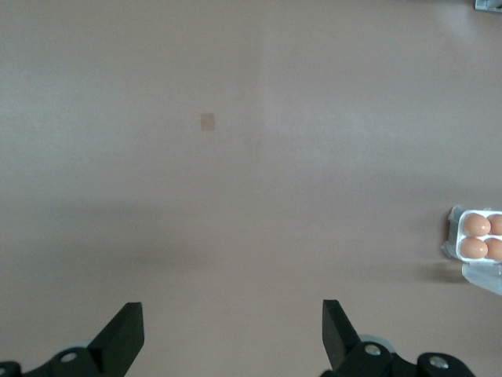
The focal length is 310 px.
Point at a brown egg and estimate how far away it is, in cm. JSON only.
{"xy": [476, 225], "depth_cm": 54.9}
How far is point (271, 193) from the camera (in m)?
0.56
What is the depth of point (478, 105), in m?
0.58
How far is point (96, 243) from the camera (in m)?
0.55
